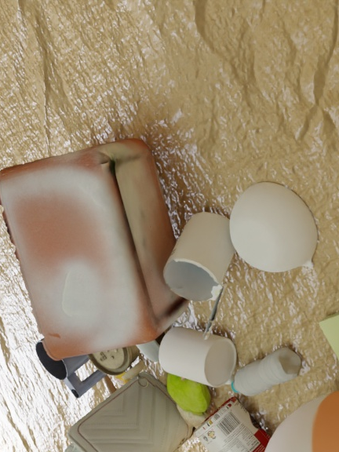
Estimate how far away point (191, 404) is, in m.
1.153
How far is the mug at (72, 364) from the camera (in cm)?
129.3
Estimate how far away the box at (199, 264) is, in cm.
89.9
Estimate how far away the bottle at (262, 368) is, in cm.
101.2
